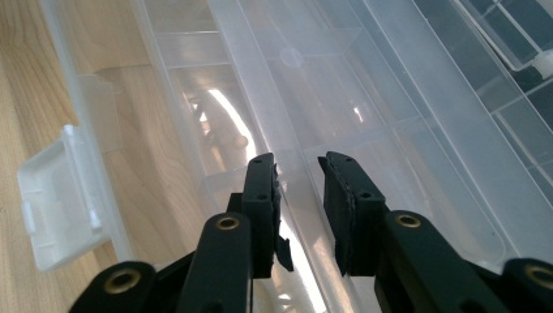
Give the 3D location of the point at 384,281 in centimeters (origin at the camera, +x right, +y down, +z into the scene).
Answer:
(2.7, 3.2, 7.2)

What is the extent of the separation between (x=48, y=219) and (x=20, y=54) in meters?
0.19

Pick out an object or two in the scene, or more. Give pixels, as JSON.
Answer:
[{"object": "clear plastic box", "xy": [307, 98]}]

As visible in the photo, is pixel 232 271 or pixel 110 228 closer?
pixel 232 271

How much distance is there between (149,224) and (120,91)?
138 mm

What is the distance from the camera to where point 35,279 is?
19.8cm

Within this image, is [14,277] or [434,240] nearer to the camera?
[434,240]

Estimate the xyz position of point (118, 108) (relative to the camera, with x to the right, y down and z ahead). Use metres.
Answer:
(-0.153, -0.046, 0.274)

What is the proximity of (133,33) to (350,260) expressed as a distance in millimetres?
344

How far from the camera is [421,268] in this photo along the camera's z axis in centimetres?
5.4

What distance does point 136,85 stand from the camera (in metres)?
0.29

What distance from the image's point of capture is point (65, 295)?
200mm

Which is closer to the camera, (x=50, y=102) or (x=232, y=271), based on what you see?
(x=232, y=271)

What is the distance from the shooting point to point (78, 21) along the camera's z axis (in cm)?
30.0

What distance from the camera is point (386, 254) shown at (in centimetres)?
7.0

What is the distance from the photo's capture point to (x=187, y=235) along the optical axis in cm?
24.7

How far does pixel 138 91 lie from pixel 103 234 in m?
0.19

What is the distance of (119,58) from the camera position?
29.8cm
